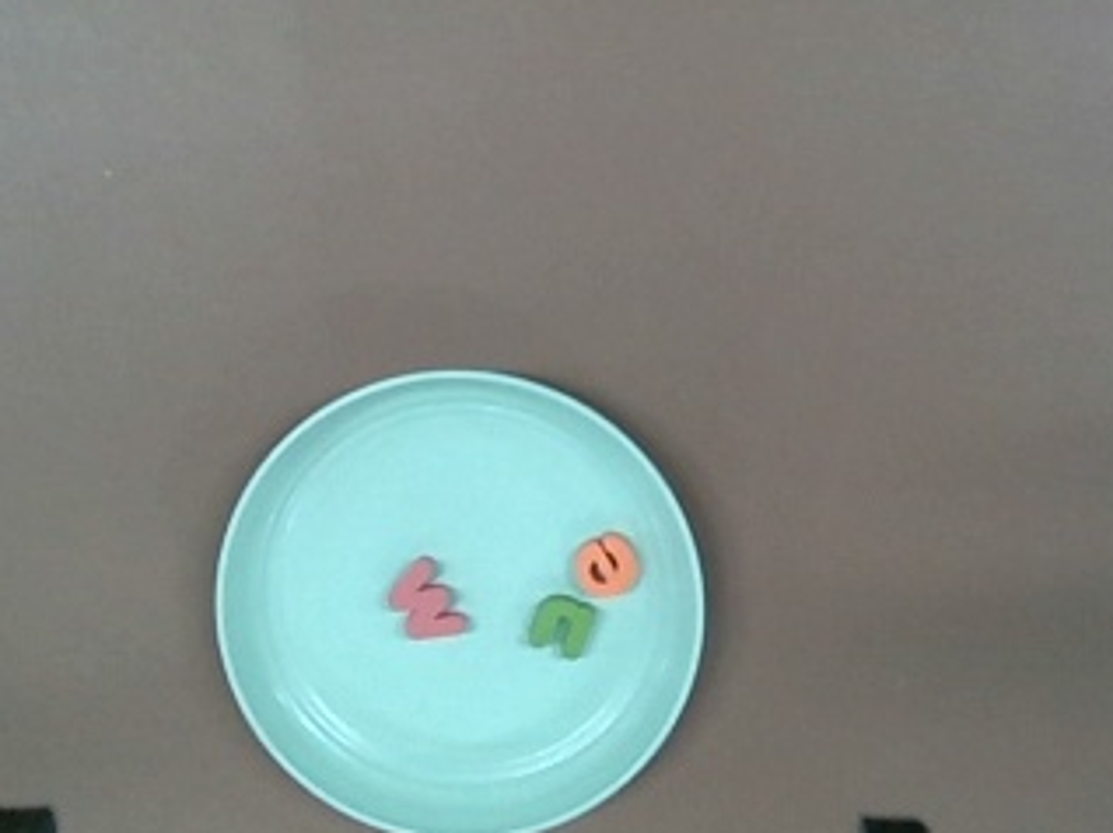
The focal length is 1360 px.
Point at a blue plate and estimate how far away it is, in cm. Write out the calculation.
Position in the image: (453, 736)
Edges: (218, 607), (701, 607)
Apparent span = 701 - 218 = 483 px
Physical span ≈ 19.7 cm
Distance from the camera = focal length × physical span / apparent span = 1360 × 19.7 / 483 = 55.5 cm
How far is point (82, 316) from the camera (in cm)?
56.4
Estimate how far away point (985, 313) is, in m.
0.549
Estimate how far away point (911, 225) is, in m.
0.545
